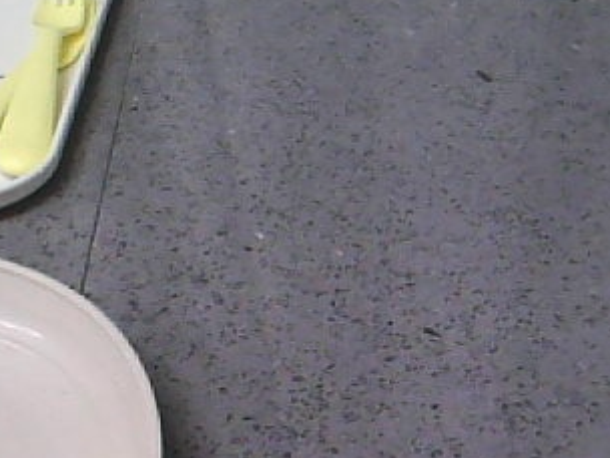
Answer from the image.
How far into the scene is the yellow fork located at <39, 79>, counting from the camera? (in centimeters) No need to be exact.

44 cm.

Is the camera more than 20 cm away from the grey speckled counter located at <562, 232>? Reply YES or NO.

YES.

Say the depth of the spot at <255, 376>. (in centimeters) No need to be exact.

32 cm.

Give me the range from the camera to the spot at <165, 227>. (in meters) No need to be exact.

0.38 m.

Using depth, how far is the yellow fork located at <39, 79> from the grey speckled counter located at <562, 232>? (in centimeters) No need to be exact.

24 cm.

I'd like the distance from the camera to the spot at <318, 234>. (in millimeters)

380 mm.

